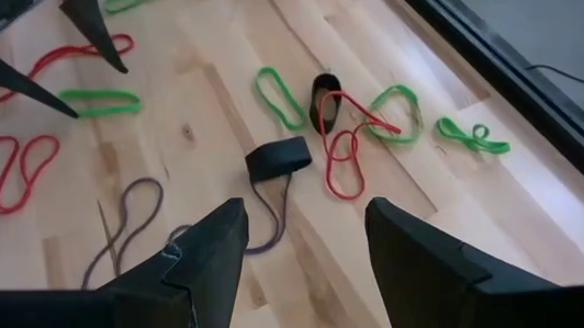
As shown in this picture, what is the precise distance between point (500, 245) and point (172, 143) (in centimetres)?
26.3

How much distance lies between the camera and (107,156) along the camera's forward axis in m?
0.286

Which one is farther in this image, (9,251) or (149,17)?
(149,17)

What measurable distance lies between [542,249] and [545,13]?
184.5cm

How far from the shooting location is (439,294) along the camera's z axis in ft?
0.230

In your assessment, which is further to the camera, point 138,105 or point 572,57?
point 572,57

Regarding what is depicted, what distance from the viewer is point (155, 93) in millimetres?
319

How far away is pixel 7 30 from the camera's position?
35.2cm

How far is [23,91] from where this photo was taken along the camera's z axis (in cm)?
25.1

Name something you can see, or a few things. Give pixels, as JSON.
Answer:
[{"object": "black band", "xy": [278, 158]}]

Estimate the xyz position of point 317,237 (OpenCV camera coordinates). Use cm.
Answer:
(1.8, 5.3, 26.1)

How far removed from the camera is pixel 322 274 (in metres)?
0.248

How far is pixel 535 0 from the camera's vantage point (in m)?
1.688

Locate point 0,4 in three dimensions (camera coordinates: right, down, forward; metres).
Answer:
(-0.196, -0.107, 0.227)

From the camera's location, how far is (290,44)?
0.356m

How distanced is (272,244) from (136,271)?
199 millimetres

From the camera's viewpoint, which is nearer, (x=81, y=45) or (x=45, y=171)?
(x=45, y=171)

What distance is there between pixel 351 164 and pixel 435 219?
0.075m
